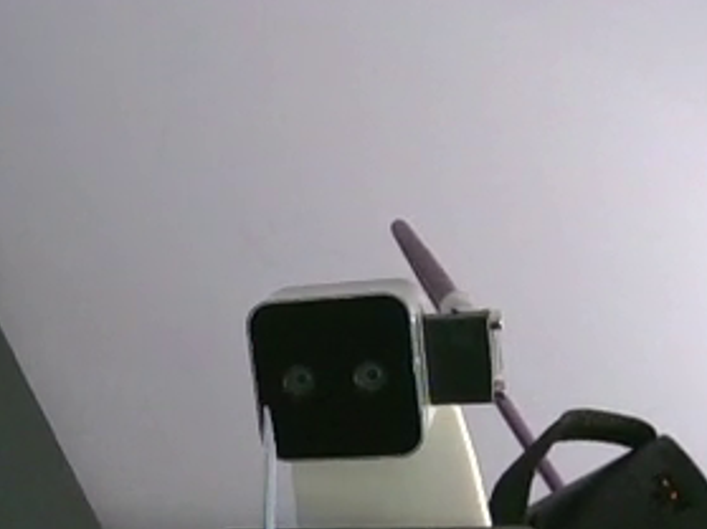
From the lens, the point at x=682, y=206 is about 79.3 cm away.
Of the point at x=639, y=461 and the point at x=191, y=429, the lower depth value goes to the point at x=639, y=461.
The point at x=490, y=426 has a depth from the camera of 75.1 cm.
